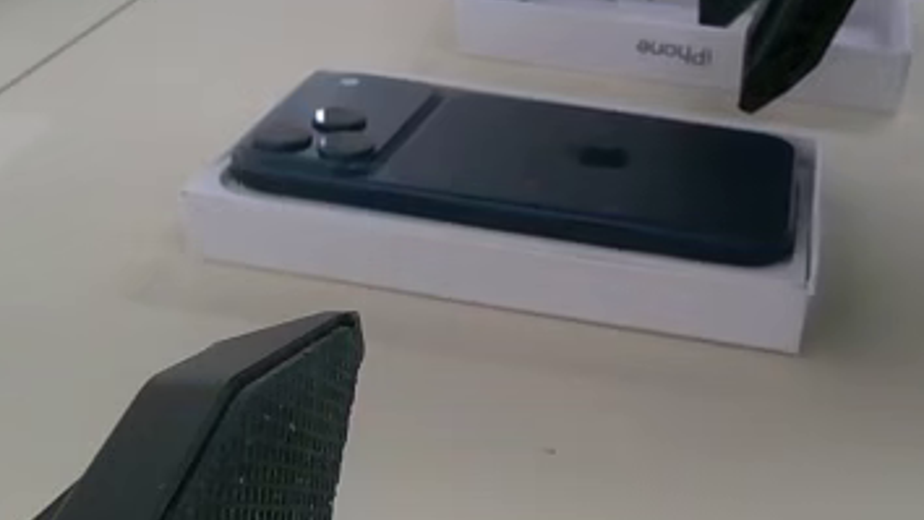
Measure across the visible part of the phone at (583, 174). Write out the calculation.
Physical size ≈ 15.5 cm
Edge pixels: (256, 125), (798, 207)
Size in the image = √((798 − 256)² + (207 − 125)²) = 548 px
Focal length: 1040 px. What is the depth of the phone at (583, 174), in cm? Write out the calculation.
Distance from the camera = focal length × physical size / size in the image = 1040 × 15.5 / 548 = 29.4 cm
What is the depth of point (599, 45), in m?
0.408
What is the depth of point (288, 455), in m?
0.082
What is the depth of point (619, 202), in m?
0.278
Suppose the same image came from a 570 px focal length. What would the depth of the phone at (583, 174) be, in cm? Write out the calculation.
Distance from the camera = focal length × physical size / size in the image = 570 × 15.5 / 548 = 16.1 cm
